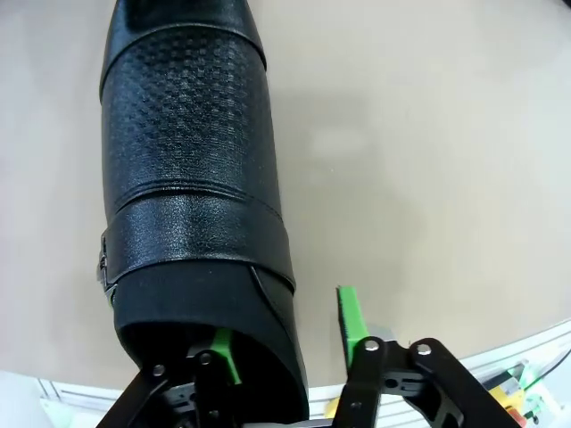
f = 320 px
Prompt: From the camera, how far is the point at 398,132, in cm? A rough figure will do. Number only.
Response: 17

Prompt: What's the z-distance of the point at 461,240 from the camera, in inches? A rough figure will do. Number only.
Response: 8

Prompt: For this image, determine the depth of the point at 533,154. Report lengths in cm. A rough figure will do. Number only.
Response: 18

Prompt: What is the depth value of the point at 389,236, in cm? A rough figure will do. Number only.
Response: 19

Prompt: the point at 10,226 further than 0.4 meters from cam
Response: nope

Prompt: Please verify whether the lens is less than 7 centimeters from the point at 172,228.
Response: nope

